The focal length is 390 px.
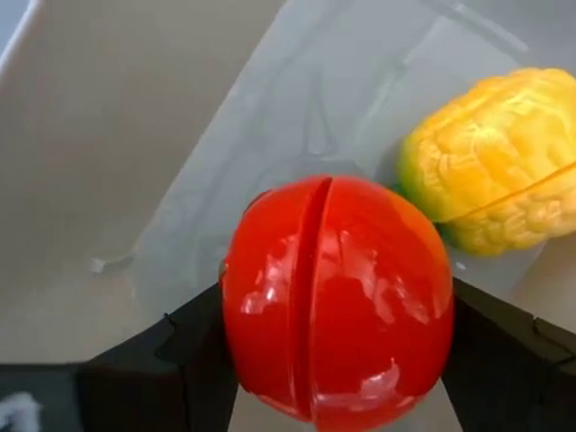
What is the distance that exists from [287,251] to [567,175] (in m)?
0.08

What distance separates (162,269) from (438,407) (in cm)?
11.4

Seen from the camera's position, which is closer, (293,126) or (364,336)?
(364,336)

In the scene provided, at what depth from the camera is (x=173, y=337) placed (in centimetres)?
6.6

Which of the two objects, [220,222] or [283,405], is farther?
[220,222]

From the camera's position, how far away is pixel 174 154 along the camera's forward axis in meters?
0.14

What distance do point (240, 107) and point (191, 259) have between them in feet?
0.20

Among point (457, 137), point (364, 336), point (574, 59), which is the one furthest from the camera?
point (574, 59)

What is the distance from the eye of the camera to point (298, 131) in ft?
0.47

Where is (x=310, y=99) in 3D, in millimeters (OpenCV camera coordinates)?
(8, -43, 141)

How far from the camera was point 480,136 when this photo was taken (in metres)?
0.10

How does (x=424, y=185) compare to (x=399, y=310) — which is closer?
(x=399, y=310)

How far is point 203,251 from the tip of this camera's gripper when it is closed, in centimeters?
5.9

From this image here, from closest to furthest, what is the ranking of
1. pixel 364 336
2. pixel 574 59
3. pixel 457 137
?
1. pixel 364 336
2. pixel 457 137
3. pixel 574 59

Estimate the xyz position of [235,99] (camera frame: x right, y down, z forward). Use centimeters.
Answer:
(-1.9, -4.3, 14.4)

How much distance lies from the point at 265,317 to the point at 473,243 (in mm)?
72

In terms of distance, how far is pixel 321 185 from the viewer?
0.262 feet

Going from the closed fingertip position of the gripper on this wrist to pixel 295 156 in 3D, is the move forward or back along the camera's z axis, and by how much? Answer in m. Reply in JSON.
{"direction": "forward", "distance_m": 0.034}

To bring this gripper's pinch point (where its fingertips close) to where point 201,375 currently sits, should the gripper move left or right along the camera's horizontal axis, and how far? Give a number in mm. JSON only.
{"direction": "left", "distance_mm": 28}

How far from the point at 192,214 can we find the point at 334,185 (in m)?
0.08

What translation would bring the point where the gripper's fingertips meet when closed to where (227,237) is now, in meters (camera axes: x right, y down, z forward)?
(-0.036, -0.011, 0.037)

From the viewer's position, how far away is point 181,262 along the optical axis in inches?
5.83

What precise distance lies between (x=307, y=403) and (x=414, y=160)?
0.229 feet

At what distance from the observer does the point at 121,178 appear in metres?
0.13

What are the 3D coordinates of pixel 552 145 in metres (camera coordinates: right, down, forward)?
(0.065, -0.017, 0.094)

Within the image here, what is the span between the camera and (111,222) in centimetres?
13.2

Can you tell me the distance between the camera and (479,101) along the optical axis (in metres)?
0.10
